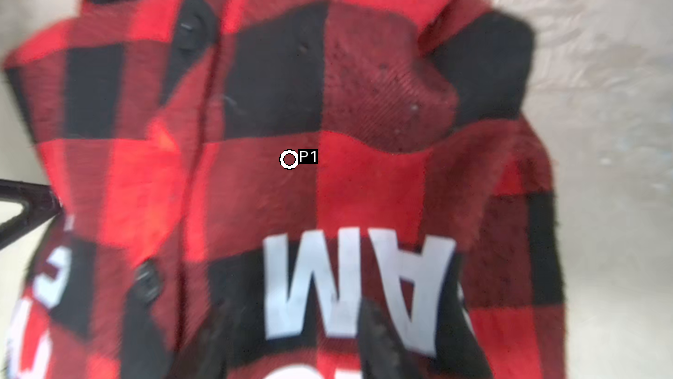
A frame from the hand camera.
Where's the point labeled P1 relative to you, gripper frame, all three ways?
0 cm left, 4 cm up, 3 cm forward.

